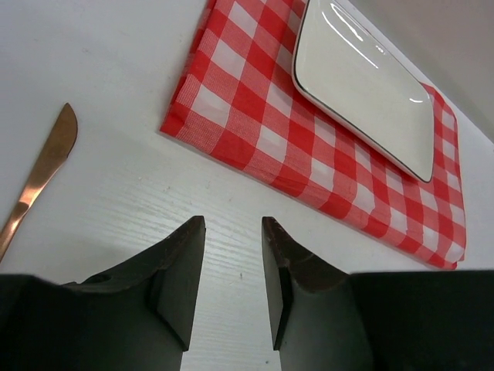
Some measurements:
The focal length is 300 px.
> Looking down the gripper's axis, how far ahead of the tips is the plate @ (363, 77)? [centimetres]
The plate @ (363, 77) is 28.4 cm ahead.
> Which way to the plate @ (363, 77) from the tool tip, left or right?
The answer is right.
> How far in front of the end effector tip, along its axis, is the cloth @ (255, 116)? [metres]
Still 0.140 m.
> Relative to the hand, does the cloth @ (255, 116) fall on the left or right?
The cloth @ (255, 116)? right.
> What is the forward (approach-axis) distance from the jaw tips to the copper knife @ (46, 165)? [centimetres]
About 5.0 cm, forward only.
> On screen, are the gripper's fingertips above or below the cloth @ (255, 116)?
The gripper's fingertips appear below the cloth @ (255, 116) in the 2D image.
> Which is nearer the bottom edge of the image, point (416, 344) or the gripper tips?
Point (416, 344) is nearer the bottom of the image than the gripper tips.
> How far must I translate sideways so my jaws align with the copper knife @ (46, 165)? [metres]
My estimate is 0.122 m left.
